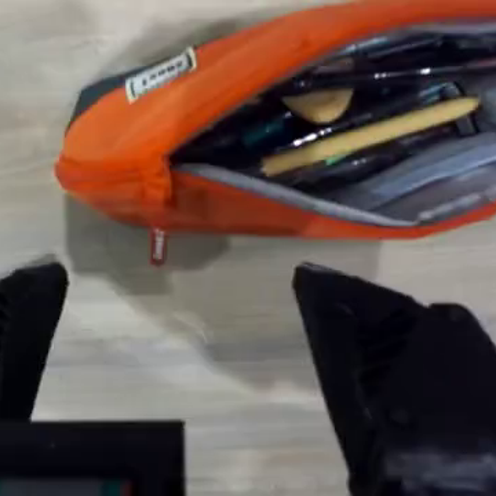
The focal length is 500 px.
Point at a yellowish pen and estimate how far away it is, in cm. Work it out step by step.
Position in the image: (369, 135)
Edge pixels: (263, 168), (480, 102)
Apparent size = sqrt((480 - 263)**2 + (168 - 102)**2) = 227 px
Physical size ~ 11.3 cm
Depth = focal length * physical size / apparent size = 500 * 11.3 / 227 = 24.9 cm
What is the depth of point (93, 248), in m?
0.314
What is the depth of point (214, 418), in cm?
34.1
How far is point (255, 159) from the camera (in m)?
0.253
